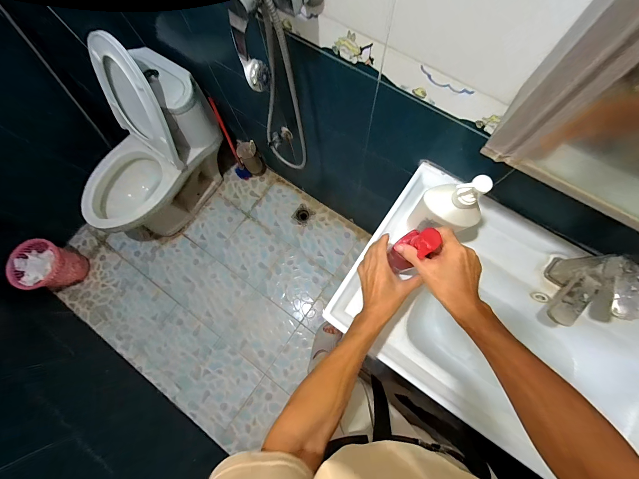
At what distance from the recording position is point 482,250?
70.4 cm

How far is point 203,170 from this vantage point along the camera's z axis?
1486 millimetres

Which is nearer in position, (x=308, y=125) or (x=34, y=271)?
(x=308, y=125)

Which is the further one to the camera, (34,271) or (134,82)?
(34,271)

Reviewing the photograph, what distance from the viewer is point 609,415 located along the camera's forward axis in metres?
0.614

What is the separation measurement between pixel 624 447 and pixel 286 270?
1298 mm

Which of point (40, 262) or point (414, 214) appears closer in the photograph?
point (414, 214)

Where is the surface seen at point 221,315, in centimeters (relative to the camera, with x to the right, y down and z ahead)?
(-50.9, 39.4, 144.4)

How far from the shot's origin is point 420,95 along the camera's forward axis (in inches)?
21.56

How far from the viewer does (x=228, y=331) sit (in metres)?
1.430

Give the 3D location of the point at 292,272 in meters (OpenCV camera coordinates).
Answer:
(-0.144, 0.177, 1.478)

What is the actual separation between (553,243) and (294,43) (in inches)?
29.67

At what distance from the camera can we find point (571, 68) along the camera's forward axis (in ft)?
0.855

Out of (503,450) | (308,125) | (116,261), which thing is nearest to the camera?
(503,450)

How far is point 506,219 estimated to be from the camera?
0.671m

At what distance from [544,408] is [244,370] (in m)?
1.319

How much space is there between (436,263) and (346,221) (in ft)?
3.566

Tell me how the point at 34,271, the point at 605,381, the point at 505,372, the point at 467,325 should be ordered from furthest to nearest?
1. the point at 34,271
2. the point at 605,381
3. the point at 467,325
4. the point at 505,372

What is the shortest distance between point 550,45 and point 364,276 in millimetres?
434

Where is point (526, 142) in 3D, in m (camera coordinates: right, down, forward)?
(0.269, -0.126, 0.362)

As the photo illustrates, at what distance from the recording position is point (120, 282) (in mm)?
1460

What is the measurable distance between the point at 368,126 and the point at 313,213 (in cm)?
85.7

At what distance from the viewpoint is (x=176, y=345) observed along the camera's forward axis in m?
1.398
